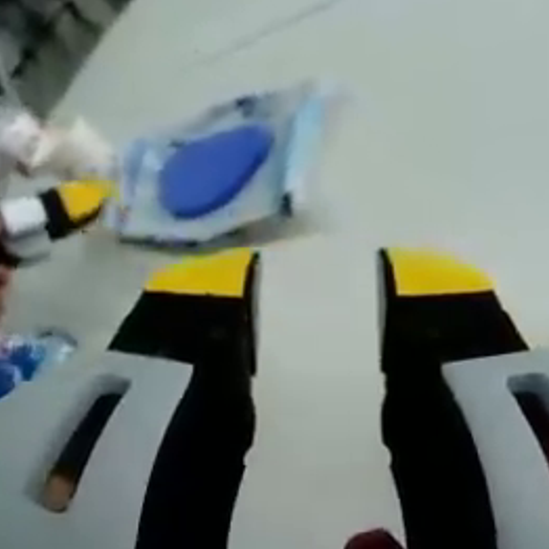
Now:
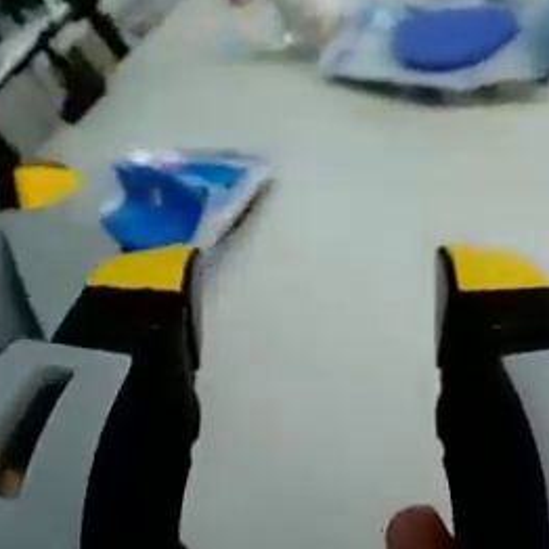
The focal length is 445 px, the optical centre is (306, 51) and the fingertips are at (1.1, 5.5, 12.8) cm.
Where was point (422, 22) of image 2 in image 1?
[184, 157]
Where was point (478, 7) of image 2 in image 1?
[232, 128]
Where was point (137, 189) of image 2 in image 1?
out of view
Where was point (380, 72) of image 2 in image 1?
[148, 228]
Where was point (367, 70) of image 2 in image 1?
[139, 227]
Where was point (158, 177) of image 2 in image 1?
out of view
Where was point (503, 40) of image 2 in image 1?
[254, 166]
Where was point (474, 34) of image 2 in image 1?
[226, 164]
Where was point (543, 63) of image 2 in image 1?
[276, 197]
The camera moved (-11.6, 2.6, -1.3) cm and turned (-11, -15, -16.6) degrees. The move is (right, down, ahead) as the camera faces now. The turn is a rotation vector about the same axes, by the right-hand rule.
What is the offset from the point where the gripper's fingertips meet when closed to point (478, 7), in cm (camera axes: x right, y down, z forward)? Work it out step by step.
Match in image 1: (232, 128)
Lens distortion: too large to triangulate
Estimated depth ≈ 34.4 cm
Right of the camera ≈ 14.1 cm
Down from the camera ≈ -3.6 cm
Offset = (right, down, depth) - fingertips = (14.1, -3.6, 34.4) - (1.1, 5.5, 12.8) = (13.0, -9.1, 21.6) cm
If I closed now, would that point be between the fingertips? no
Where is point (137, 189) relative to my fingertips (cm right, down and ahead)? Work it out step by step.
Match in image 1: out of view, so can't triangulate
Estimated depth ≈ 33.2 cm
Right of the camera ≈ -13.8 cm
Down from the camera ≈ 11.3 cm
Offset = (right, down, depth) - fingertips = (-13.8, 11.3, 33.2) - (1.1, 5.5, 12.8) = (-14.9, 5.8, 20.4) cm
If I closed now, would that point be between the fingertips? no
